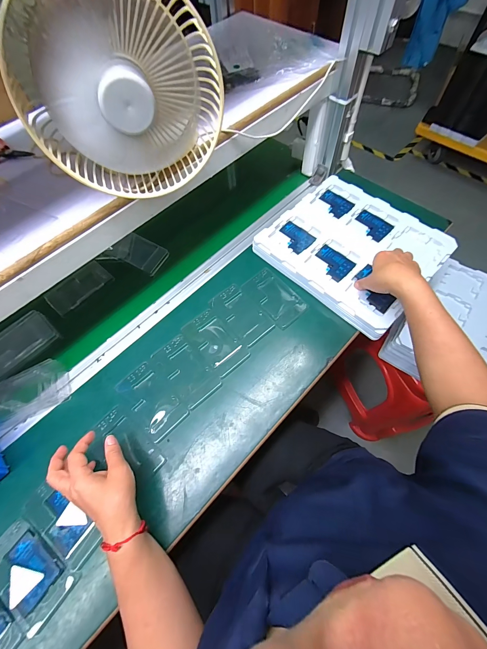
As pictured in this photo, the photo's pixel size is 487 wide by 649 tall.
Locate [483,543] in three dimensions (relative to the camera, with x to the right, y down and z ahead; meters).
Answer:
(0.141, 0.129, 0.159)

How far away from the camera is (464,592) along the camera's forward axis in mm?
145

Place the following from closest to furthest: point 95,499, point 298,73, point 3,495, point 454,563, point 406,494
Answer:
point 454,563 → point 406,494 → point 95,499 → point 3,495 → point 298,73

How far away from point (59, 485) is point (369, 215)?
736mm

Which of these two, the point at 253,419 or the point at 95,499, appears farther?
the point at 253,419

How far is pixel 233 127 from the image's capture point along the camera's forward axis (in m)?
0.44

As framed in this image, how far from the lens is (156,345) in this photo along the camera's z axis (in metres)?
0.51

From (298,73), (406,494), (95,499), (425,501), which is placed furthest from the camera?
(298,73)

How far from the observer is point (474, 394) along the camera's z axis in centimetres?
35.0

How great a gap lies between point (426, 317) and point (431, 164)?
204.4 centimetres

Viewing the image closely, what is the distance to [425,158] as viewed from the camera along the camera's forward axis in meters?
1.81

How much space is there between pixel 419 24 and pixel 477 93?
2.557 feet

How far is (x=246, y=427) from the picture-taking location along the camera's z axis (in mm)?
449

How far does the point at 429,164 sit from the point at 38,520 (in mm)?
2513

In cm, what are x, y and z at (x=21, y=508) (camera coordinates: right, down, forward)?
(-33.3, 27.6, 40.4)

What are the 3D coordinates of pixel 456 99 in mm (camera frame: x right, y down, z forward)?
(1200, -1266, 1517)

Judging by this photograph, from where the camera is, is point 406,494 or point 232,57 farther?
point 232,57

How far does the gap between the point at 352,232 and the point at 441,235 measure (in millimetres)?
177

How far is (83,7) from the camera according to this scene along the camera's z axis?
0.24m

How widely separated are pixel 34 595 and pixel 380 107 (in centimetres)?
306.2

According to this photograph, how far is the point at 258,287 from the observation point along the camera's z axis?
55.7cm

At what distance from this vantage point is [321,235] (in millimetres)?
577

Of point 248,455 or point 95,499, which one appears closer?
point 95,499
